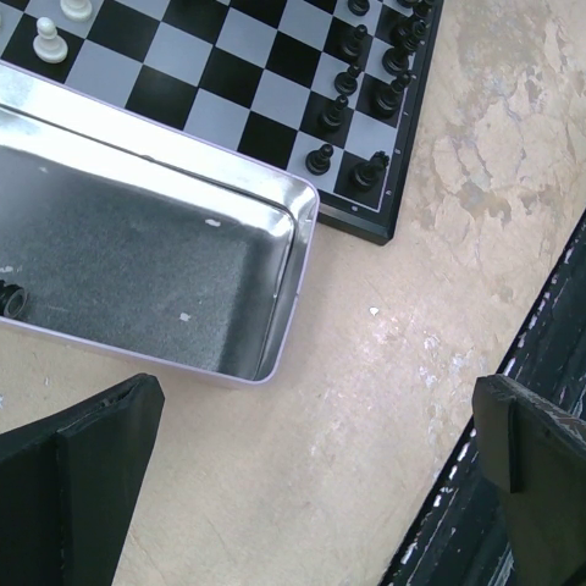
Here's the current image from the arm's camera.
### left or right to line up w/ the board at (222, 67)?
Left.

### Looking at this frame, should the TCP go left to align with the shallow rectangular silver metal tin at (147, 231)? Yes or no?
Yes.

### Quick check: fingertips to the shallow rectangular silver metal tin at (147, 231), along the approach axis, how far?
14.4 cm.

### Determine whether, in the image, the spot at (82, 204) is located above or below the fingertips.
Above.

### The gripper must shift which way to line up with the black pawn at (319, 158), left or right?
Left.

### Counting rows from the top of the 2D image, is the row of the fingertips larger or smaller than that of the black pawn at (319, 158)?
Larger.

